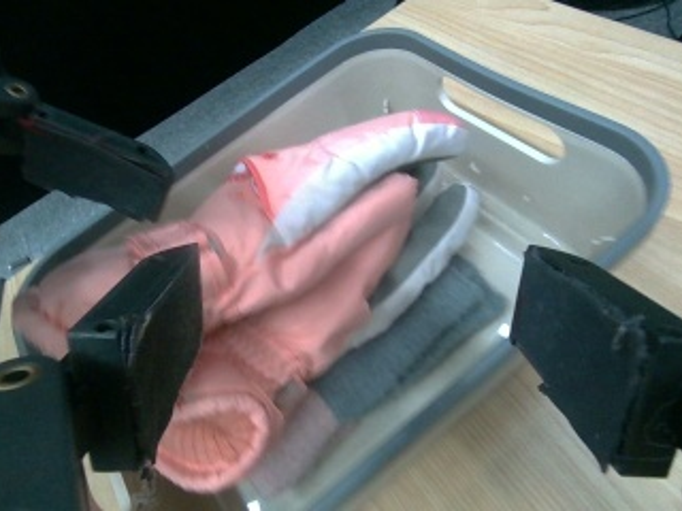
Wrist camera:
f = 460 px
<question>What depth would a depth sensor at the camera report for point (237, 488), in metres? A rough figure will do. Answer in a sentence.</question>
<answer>Along the camera's viewing axis, point (237, 488) is 0.23 m out.</answer>
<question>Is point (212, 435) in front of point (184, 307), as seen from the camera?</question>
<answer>no</answer>
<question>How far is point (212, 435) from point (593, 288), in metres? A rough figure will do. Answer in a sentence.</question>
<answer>The distance of point (212, 435) from point (593, 288) is about 0.15 m.</answer>
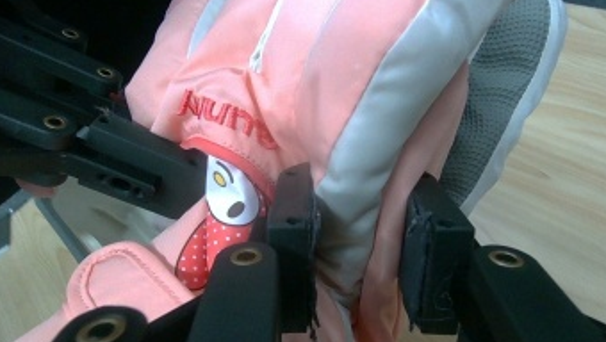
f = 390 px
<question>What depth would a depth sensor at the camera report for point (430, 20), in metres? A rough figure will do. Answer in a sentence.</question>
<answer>Along the camera's viewing axis, point (430, 20) is 0.07 m out.</answer>
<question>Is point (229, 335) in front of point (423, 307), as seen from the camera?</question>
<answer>yes</answer>
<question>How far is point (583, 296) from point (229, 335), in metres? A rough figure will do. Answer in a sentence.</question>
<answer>The distance of point (583, 296) from point (229, 335) is about 0.25 m.</answer>
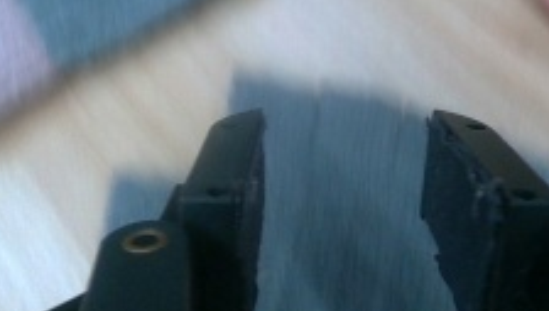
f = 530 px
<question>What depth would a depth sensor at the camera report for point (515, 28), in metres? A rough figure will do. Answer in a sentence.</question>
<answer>Along the camera's viewing axis, point (515, 28) is 0.17 m out.</answer>
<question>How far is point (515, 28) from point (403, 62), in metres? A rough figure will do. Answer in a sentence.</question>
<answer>The distance of point (515, 28) from point (403, 62) is about 0.04 m.</answer>
